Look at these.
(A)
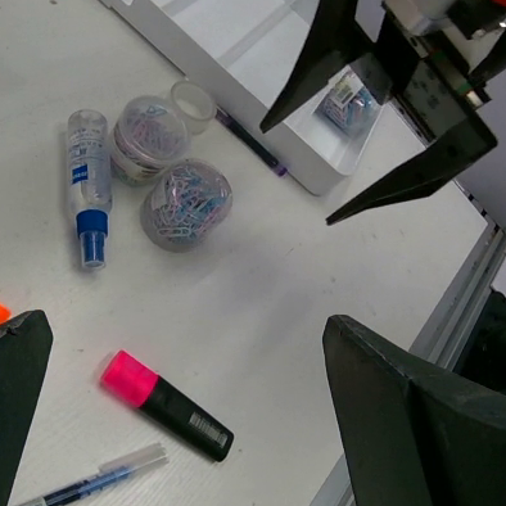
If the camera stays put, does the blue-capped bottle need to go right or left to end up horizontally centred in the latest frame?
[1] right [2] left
1

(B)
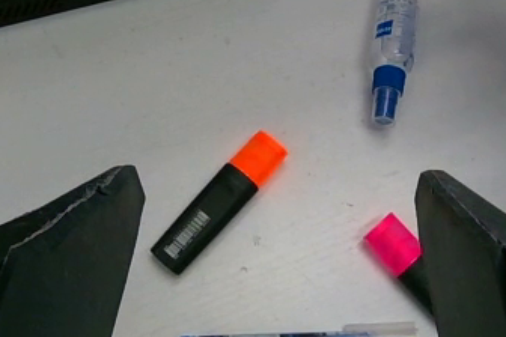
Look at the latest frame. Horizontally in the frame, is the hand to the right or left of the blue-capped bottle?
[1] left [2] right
1

